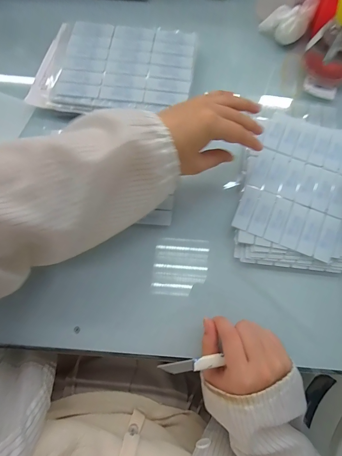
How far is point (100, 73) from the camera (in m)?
0.357
